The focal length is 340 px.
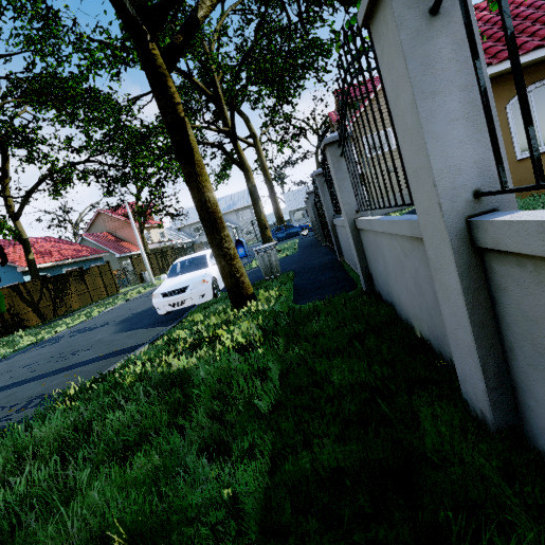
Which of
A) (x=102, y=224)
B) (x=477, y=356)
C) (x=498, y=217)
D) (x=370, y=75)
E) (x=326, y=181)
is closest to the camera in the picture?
(x=498, y=217)

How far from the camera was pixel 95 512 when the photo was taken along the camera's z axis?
211 centimetres

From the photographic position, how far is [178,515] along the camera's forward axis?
75.2 inches

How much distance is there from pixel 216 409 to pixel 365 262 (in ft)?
11.5

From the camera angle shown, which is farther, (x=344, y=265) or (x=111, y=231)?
(x=111, y=231)

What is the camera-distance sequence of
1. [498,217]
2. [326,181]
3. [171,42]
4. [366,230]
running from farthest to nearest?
[326,181], [171,42], [366,230], [498,217]

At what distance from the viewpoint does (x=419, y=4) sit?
162 cm

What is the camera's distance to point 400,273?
352 centimetres

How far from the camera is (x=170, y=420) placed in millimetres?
3052

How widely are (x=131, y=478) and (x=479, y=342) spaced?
2.33 metres

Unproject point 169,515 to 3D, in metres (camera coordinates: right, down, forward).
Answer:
(-0.55, 1.28, 1.79)

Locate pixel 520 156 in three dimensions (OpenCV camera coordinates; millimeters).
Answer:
(6123, -2895, 8585)

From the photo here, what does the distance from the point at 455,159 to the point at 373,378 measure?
6.30 feet

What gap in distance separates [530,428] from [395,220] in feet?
5.93

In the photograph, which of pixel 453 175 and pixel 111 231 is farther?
pixel 111 231

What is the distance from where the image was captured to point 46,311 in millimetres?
18866

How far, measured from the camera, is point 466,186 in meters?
1.73

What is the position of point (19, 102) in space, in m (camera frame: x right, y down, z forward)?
(-14.88, -10.02, 19.17)

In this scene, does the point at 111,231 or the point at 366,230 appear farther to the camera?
the point at 111,231

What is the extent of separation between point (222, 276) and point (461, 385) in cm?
506

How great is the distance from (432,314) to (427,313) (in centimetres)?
15

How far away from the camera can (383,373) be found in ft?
9.99

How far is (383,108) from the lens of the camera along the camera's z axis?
23.4 metres
